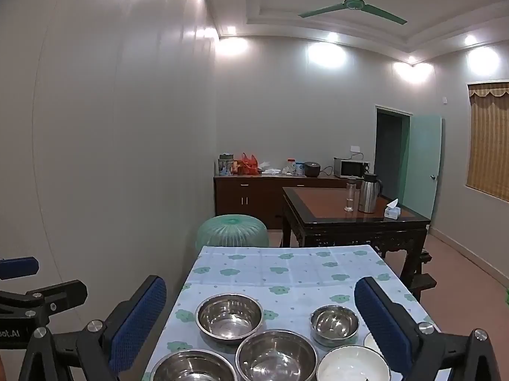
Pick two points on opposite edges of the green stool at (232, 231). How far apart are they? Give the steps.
Actual size ≈ 52.4 cm
Opposite edges: (197, 234), (266, 229)
Apparent size = √((266 − 197)² + (234 − 229)²) = 69 px
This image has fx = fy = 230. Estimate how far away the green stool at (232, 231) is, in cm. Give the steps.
Distance from the camera = focal length × actual size ÷ apparent size = 230 × 52.4 ÷ 69 = 174.7 cm
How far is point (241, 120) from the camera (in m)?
3.167
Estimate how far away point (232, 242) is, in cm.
153.4
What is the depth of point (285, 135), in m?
3.258
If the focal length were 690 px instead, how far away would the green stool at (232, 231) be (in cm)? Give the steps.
Distance from the camera = focal length × actual size ÷ apparent size = 690 × 52.4 ÷ 69 = 524.0 cm
